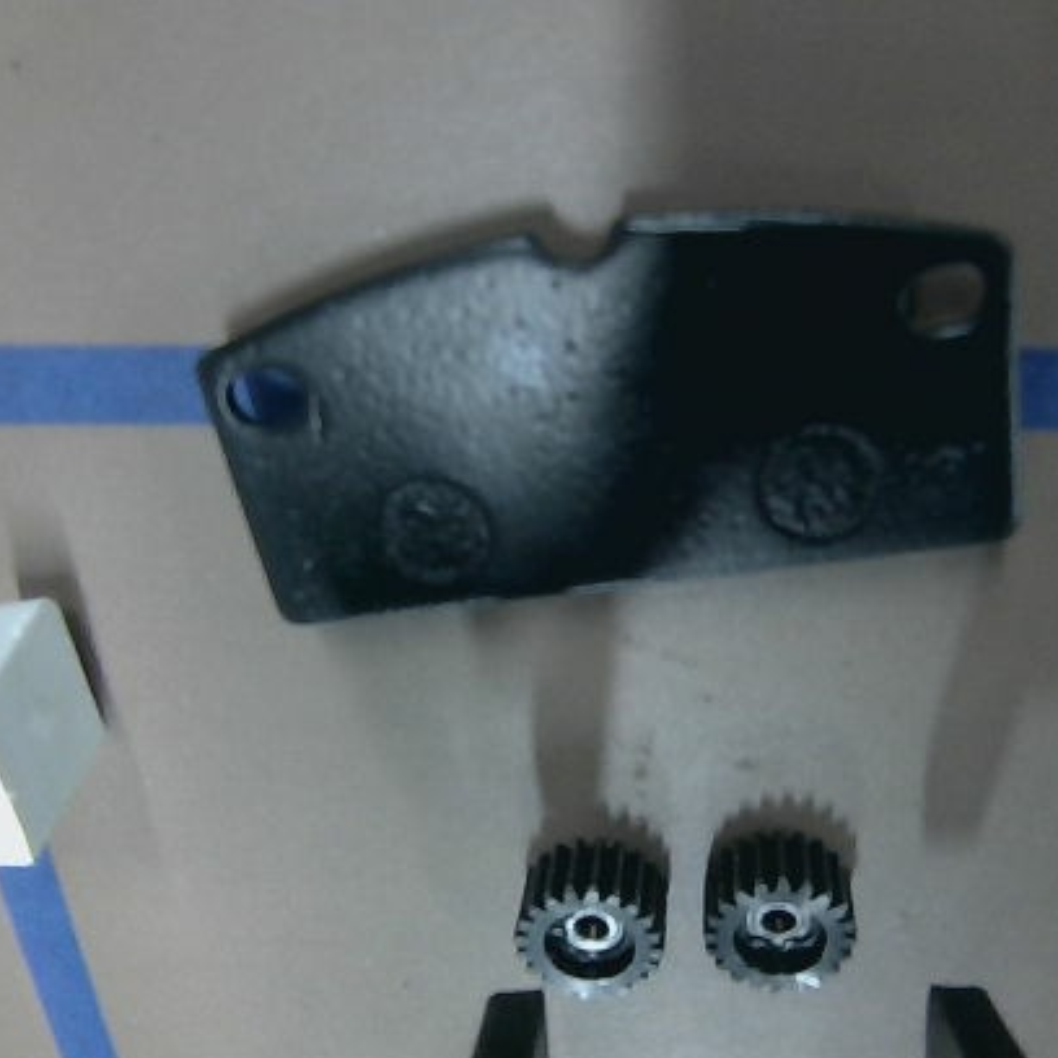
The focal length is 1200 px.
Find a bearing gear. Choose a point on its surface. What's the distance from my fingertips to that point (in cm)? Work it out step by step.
Where the fingertips would meet: pixel (735, 1055), depth ≈ 16.0 cm
Bearing gear: pixel (592, 906), depth ≈ 16.8 cm
Ahead = object depth − fingertip depth = 16.8 − 16.0 = 0.8 cm
Right of the fingertips ≈ -1.9 cm
Down from the fingertips ≈ -1.8 cm
Straight-line distance = √(ahead² + right² + down²) = √(0.8² + (-1.9)² + (-1.8)²) = 2.7 cm
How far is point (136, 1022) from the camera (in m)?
0.20
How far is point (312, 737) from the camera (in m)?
0.17
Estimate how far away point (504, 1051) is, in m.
0.14
